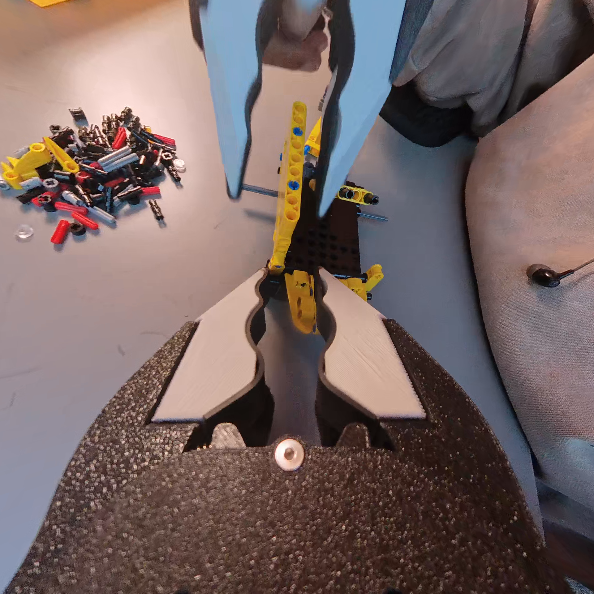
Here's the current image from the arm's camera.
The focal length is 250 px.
<question>Let me know the depth of the spot at x=572, y=51.
A. 14.7 centimeters
B. 9.2 centimeters
C. 23.3 centimeters
D. 5.8 centimeters</question>
<answer>C</answer>
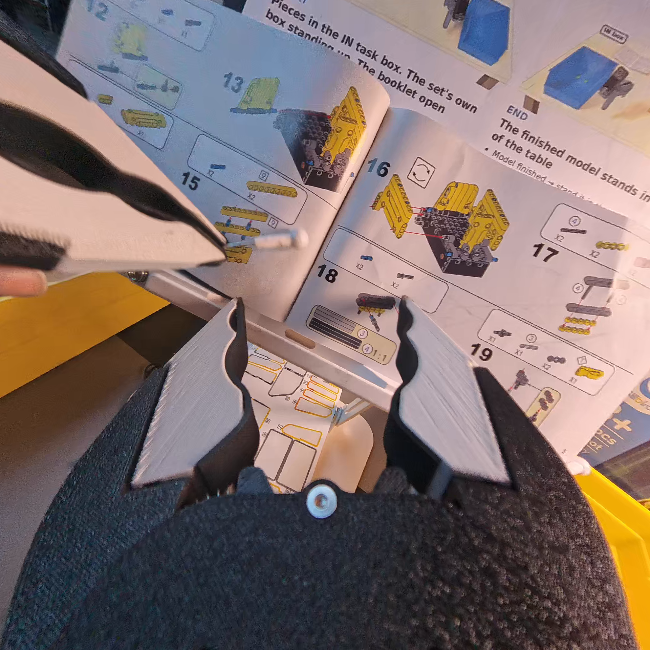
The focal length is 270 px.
<question>Let me know the depth of the spot at x=247, y=94.
A. 3.4 centimeters
B. 14.0 centimeters
C. 28.1 centimeters
D. 6.9 centimeters</question>
<answer>B</answer>
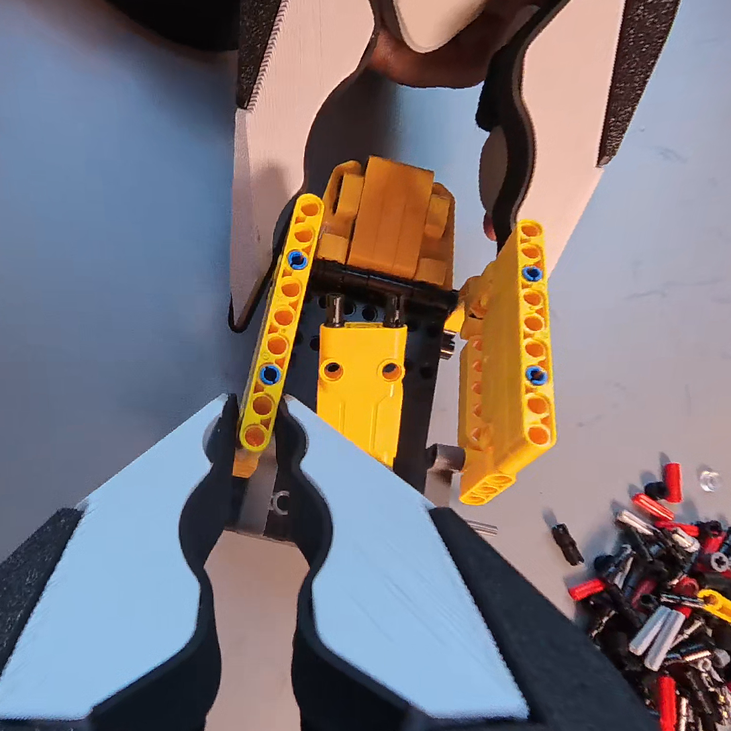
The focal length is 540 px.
<question>Let me know the depth of the spot at x=74, y=227.
A. 20.3 centimeters
B. 10.4 centimeters</question>
<answer>A</answer>
